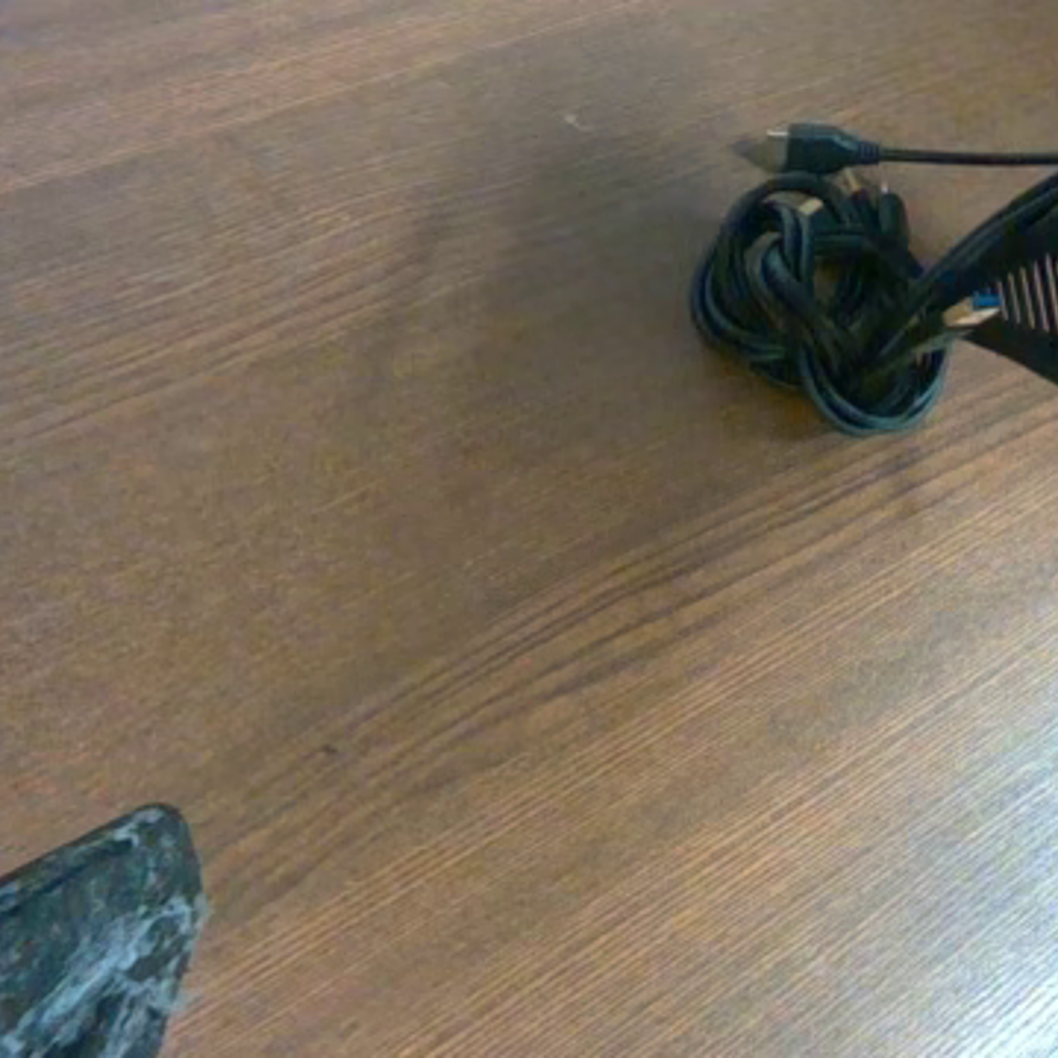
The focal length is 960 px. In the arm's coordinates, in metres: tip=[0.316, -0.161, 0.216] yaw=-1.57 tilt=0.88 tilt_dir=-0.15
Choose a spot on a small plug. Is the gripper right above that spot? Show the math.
Small plug: at (800, 148)
Where the gripper would land: (536, 919)
Gap right in the image ≈ 0.094 m
Gap up in the image ≈ 0.322 m
Image right, in the arm's axes = (cos(yaw), sin(yaw)) = (cos(-1.57), sin(-1.57)) = (0.001, -1.000)
Image up, in the arm's axes = (-sin(yaw), cos(yaw)) = (1.000, 0.001)
Move = gap right · image right + gap up · image up = 0.094 · (0.001, -1.000) + 0.322 · (1.000, 0.001) = (0.322, -0.094) m
New position = tip + move = (0.316, -0.161) + (0.322, -0.094) = (0.638, -0.255) m
Distance to move = √(0.322² + (-0.094)²) = 0.335 m
Lined up (within 0.02 m)? 0.335 ≥ 0.02, so no
